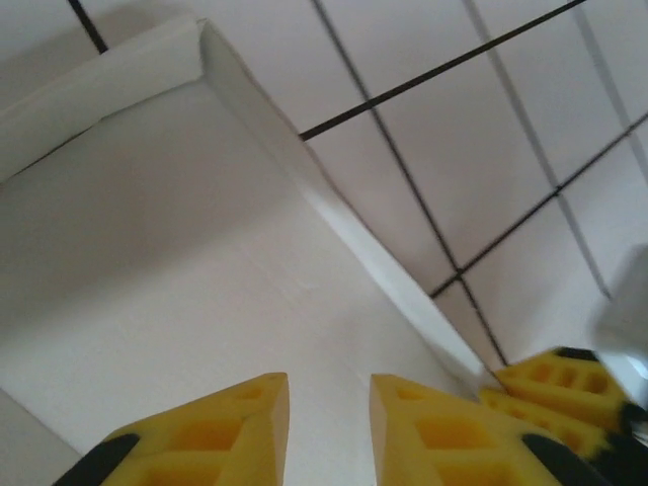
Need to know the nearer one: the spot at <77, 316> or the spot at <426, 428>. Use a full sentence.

Of the spot at <77, 316> and the spot at <426, 428>, nearest the camera position is the spot at <426, 428>.

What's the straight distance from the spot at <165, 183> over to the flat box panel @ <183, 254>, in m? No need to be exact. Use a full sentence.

A string stretched from the spot at <165, 183> to the flat box panel @ <183, 254> would measure 0.03 m.

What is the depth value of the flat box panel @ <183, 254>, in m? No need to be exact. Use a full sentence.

The z-distance from the camera to the flat box panel @ <183, 254> is 0.16 m.

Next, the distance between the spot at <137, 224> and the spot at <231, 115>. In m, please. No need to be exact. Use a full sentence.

distance from the spot at <137, 224> to the spot at <231, 115> is roughly 0.06 m

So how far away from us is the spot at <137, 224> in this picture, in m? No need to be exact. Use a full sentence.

The spot at <137, 224> appears at a camera distance of 0.15 m.

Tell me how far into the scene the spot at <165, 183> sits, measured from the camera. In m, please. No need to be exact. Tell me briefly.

The spot at <165, 183> is at a depth of 0.16 m.

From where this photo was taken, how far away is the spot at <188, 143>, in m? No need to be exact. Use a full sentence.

The distance between the lens and the spot at <188, 143> is 0.16 m.

